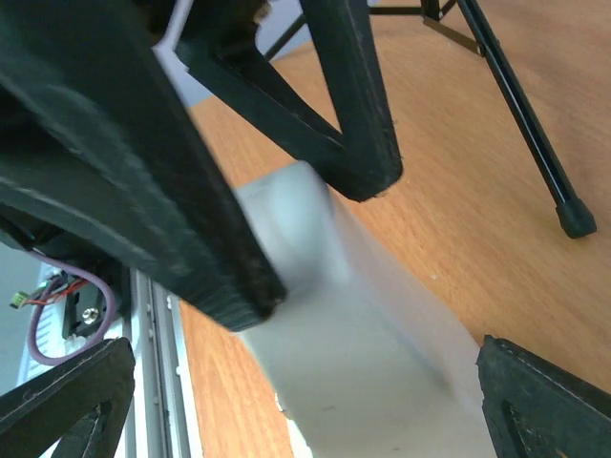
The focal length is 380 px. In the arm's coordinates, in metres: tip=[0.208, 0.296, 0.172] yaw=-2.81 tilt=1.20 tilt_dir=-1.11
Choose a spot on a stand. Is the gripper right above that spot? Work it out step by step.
Stand: at (578, 223)
Going straight down, the gripper lands at: (305, 359)
Error right in the picture ≈ 0.141 m
Error up in the picture ≈ 0.125 m
Picture right, in the arm's axes = (cos(yaw), sin(yaw)) = (cos(-2.81), sin(-2.81)) = (-0.946, -0.326)
Picture up, in the arm's axes = (-sin(yaw), cos(yaw)) = (0.326, -0.946)
Move = error right × picture right + error up × picture up = 0.141 × (-0.946, -0.326) + 0.125 × (0.326, -0.946) = (-0.093, -0.164) m
Target = tip + move = (0.208, 0.296) + (-0.093, -0.164) = (0.115, 0.132) m
Distance to move = √((-0.093)² + (-0.164)²) = 0.189 m
Lined up (within 0.02 m)? 0.189 ≥ 0.02, so no
